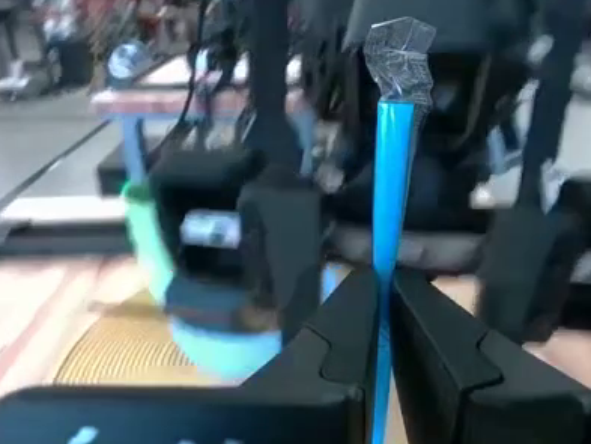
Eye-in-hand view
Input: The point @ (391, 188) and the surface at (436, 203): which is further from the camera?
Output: The surface at (436, 203).
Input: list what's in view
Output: gripper fingers, thin strip with clear plastic at the top, blurry black equipment, ribbed tan item, table
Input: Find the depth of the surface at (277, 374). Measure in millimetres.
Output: 62 millimeters.
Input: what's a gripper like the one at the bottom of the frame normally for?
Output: grasping and holding objects
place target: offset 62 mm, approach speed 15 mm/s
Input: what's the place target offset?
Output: The place target offset is 62 mm.
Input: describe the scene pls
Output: Black gripper fingers hold a thin blue strip upright, with crinkled clear plastic at its top end. Behind it, out of focus, is black equipment over a light wood-toned surface with a ribbed tan item on it. The background looks like a cluttered indoor workspace with a grey floor.
